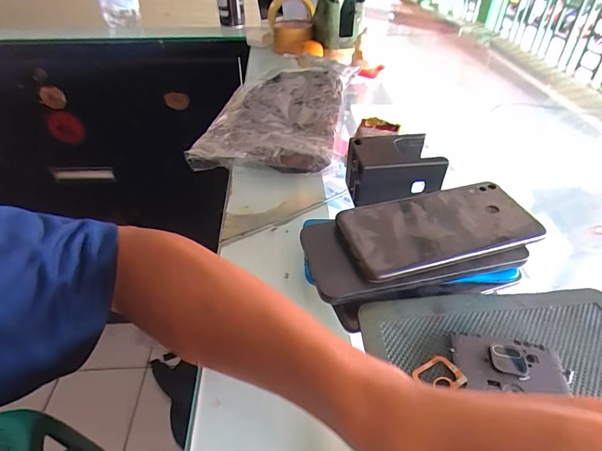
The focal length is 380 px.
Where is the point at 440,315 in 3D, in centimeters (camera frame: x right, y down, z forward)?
(9.9, 6.4, 27.1)

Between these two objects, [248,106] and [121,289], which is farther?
[248,106]

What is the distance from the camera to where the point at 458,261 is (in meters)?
0.28

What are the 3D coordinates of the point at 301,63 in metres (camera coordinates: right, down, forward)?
(0.001, -0.280, 0.655)

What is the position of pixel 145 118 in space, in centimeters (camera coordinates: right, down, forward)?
(-40.7, -28.1, 99.3)

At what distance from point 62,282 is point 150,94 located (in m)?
0.84

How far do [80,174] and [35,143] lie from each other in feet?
0.43

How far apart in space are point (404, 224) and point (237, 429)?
0.602 feet

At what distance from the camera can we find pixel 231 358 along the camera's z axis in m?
0.22

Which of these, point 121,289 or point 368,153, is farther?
point 368,153

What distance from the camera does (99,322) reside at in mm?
288

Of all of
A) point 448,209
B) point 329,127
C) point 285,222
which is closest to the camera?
point 448,209

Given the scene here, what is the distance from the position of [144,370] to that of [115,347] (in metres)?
0.14

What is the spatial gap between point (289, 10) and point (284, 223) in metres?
0.67

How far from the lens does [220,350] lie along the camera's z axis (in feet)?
0.72

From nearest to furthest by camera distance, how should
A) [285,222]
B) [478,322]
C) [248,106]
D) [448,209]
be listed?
1. [478,322]
2. [448,209]
3. [285,222]
4. [248,106]

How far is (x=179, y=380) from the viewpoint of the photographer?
1334mm

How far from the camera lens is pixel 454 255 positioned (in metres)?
0.28

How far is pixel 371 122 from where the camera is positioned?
0.45m

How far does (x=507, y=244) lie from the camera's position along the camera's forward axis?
0.29 m

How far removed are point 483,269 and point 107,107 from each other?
107.8 cm

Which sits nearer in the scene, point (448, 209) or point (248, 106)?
point (448, 209)

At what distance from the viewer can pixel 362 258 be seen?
271 mm
